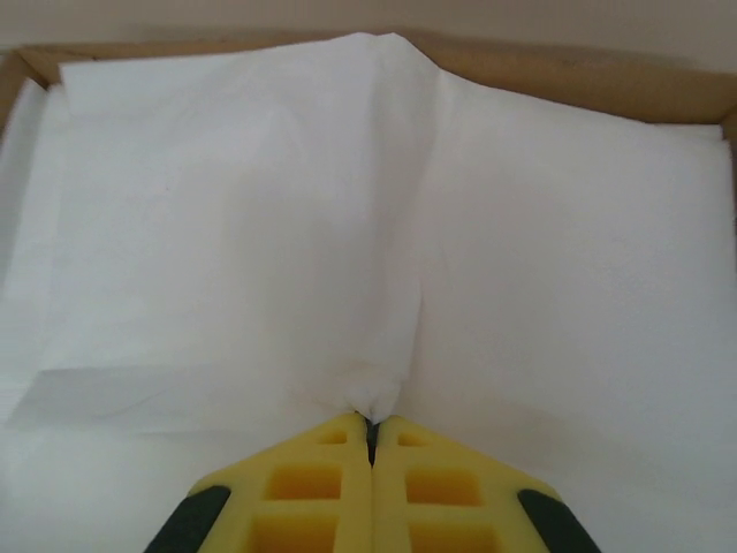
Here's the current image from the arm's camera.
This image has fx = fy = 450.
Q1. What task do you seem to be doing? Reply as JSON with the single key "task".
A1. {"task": "picking up or moving a thin white sheet in a cardboard box"}

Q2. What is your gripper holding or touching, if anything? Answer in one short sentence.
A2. My gripper is pinching a thin white sheet that looks like tissue or paper.

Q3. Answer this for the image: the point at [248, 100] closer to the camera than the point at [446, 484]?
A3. Nope.

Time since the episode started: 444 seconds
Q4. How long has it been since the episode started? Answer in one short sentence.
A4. It has been 444 seconds since the episode started.

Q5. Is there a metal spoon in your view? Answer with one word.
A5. No

